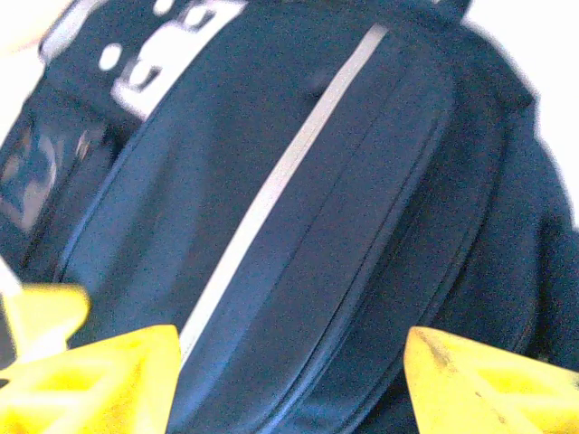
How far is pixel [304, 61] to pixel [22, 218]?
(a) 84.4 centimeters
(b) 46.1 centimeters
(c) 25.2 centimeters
c
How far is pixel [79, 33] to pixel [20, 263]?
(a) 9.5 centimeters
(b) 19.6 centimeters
b
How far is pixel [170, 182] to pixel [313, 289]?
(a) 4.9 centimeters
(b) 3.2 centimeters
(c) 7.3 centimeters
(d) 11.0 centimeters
d
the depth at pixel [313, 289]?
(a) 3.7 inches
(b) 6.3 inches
b
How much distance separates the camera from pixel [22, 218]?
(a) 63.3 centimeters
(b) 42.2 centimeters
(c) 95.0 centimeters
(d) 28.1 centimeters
d
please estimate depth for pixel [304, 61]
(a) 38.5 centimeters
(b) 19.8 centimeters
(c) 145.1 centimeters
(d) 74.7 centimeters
b
